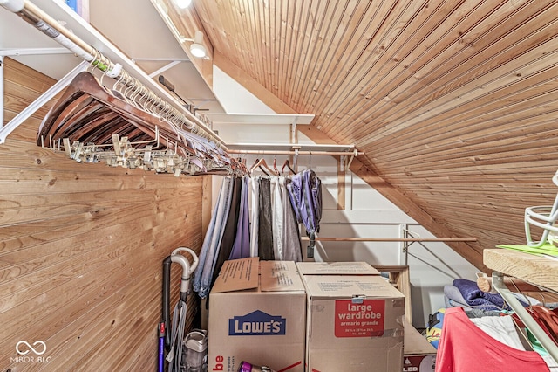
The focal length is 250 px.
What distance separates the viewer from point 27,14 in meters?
0.36

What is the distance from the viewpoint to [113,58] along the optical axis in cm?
60

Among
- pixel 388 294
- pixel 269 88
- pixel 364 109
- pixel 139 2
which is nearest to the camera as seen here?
pixel 139 2

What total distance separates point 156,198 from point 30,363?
30.5 inches

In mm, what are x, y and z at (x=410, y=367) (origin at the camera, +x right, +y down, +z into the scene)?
(768, 1058, 1434)

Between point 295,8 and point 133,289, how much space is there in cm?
147

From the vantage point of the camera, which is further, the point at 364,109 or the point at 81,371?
the point at 364,109

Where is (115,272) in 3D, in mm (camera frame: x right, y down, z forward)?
(-643, 338, 964)

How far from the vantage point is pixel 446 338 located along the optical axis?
27.5 inches

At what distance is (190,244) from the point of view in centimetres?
183

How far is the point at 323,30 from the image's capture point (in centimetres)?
112

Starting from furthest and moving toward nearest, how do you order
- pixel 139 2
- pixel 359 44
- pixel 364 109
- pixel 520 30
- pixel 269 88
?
1. pixel 269 88
2. pixel 364 109
3. pixel 359 44
4. pixel 139 2
5. pixel 520 30

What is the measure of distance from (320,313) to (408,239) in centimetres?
130

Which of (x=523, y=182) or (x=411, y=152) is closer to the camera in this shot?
(x=523, y=182)

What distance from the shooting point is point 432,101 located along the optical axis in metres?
1.11

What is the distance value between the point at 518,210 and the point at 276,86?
6.34ft

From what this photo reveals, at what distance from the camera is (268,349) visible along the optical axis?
1255 mm

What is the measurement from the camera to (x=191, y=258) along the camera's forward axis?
1.75 metres

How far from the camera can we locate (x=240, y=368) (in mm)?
1195

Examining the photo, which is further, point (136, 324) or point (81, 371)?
point (136, 324)

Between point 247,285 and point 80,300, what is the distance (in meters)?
0.70

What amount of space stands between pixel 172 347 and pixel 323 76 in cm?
181

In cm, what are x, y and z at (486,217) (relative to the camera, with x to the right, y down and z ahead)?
(146, 22, 172)
